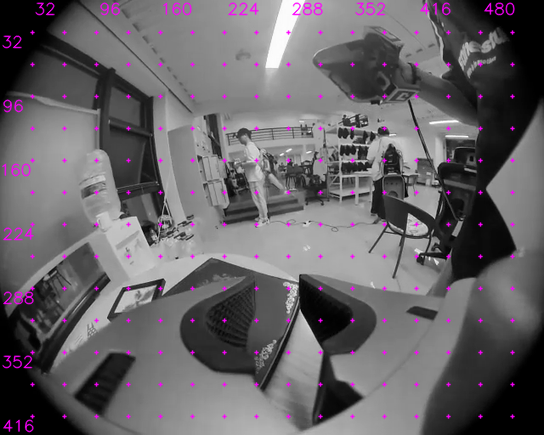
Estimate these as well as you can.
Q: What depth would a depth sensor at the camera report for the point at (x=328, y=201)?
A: From the viewpoint of this photo, the point at (x=328, y=201) is 3.16 m away.
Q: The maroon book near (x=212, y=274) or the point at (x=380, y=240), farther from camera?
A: Of the two, the maroon book near (x=212, y=274) and the point at (x=380, y=240), the farther is the point at (x=380, y=240).
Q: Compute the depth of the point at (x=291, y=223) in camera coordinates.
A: The point at (x=291, y=223) is at a depth of 2.32 m.
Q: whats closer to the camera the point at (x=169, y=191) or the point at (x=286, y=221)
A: Between the point at (x=286, y=221) and the point at (x=169, y=191), the nearer to the camera turns out to be the point at (x=169, y=191).
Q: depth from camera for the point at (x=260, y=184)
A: Judging by eye, the point at (x=260, y=184) is 2.15 m from the camera.
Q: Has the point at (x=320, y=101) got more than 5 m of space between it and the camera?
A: no
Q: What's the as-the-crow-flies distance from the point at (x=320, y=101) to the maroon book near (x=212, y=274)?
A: The vector from the point at (x=320, y=101) to the maroon book near (x=212, y=274) has a length of 4.26 m.
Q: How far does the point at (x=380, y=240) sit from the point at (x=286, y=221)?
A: A string stretched from the point at (x=286, y=221) to the point at (x=380, y=240) would measure 1.58 m.
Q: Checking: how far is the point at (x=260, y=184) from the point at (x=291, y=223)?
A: Straight-line distance, the point at (x=260, y=184) to the point at (x=291, y=223): 0.88 m.
